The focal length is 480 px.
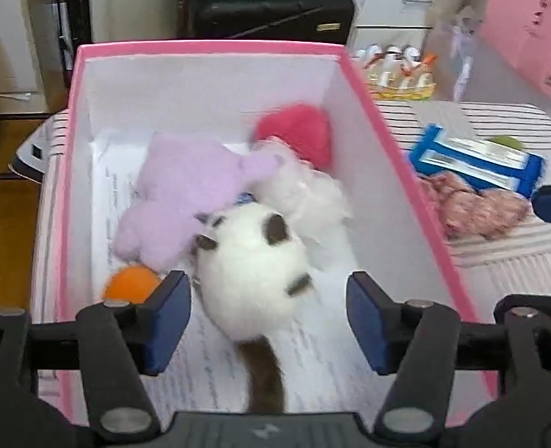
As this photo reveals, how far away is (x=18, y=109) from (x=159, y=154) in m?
1.14

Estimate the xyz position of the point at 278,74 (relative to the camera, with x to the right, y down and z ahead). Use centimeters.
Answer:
(0.2, -11.7, 36.4)

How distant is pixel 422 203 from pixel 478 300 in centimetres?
14.7

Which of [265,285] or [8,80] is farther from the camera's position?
[8,80]

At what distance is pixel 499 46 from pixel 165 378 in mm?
1098

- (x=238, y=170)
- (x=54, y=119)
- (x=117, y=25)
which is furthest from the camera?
(x=117, y=25)

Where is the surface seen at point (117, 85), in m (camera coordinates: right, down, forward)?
(-0.120, -0.103, 0.339)

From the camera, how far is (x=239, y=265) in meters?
0.28

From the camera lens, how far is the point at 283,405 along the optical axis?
0.29 m

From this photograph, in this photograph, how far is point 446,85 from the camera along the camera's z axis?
4.220 feet

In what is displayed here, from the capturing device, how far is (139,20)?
1.01 meters

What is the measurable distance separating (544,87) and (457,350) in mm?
1045

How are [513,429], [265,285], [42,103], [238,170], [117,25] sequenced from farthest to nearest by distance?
1. [42,103]
2. [117,25]
3. [238,170]
4. [265,285]
5. [513,429]

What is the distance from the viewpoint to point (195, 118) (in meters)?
0.38

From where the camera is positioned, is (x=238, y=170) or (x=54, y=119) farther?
(x=54, y=119)

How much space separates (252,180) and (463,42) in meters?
1.13

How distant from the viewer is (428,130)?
46.7 cm

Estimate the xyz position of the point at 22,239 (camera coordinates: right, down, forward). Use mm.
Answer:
(-598, 49, 1028)

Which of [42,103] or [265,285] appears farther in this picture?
[42,103]

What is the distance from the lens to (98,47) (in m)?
0.31

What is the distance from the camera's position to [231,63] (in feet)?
1.14

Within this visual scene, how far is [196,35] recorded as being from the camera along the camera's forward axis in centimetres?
85.0

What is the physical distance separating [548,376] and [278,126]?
33.8 centimetres
